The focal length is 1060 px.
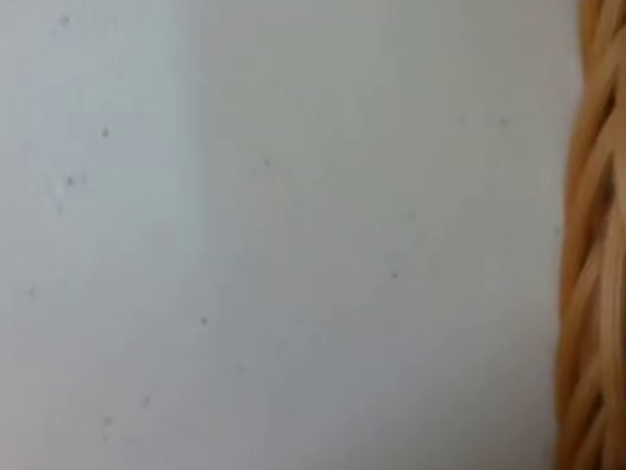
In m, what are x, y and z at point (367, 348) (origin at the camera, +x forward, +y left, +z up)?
(0.132, -0.007, -0.014)

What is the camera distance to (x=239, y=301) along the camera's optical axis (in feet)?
0.407

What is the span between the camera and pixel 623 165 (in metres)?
0.121

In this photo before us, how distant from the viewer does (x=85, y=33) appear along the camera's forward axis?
0.114m

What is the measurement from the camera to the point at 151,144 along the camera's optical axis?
11.8 cm

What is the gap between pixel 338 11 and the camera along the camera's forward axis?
0.125m

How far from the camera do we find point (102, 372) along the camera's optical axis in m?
0.118

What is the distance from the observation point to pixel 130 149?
117mm

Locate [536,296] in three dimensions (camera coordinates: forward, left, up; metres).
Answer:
(0.139, -0.030, -0.008)

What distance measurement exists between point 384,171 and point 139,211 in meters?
0.031

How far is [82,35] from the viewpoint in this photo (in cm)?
11.3

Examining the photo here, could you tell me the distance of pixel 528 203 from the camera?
5.42 inches

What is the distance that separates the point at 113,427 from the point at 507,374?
2.04 inches

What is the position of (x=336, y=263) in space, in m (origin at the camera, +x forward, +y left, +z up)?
(0.129, -0.003, -0.003)

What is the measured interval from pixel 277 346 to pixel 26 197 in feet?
0.111
